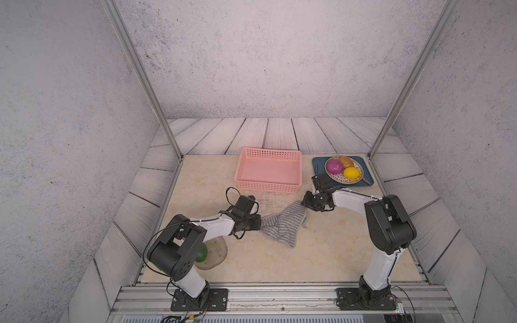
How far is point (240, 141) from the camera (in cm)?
119.8
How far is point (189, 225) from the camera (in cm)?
51.6
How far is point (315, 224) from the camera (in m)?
0.941
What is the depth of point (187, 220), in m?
0.519
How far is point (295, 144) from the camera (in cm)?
121.8
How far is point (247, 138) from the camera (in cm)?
117.5
